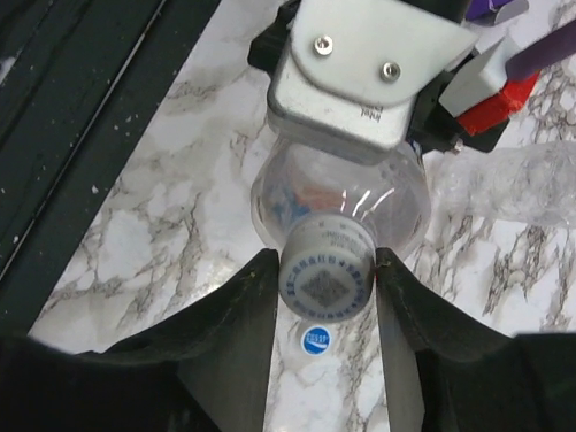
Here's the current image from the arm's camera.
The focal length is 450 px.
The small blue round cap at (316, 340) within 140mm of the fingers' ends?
no
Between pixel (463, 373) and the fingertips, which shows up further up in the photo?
the fingertips
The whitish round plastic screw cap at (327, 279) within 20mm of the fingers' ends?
yes
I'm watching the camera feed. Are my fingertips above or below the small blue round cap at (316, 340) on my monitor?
above
